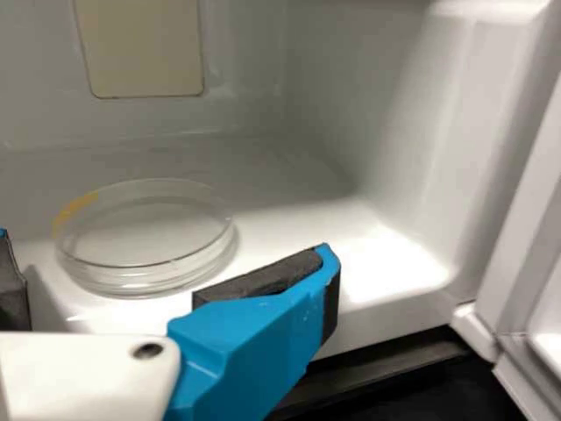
Camera distance of the point at x=372, y=347?
Close to 232 millimetres.

Of the point at x=411, y=204 and the point at x=510, y=291, which lies nearer to the camera?
The point at x=510, y=291, I think.

I'd like the distance from the camera to the point at x=154, y=156.
I'd estimate 372 millimetres.

The point at x=168, y=127 is how far from the camera?
Its depth is about 406 millimetres.

Please determine how far apart the point at x=154, y=156 and the point at x=372, y=347 are.
Roughly 256 millimetres.

Give me the range from the camera to the point at x=56, y=309.
192 millimetres, roughly.

How far is the point at x=502, y=396 from me, looking through this camera?
The depth is 235 millimetres.

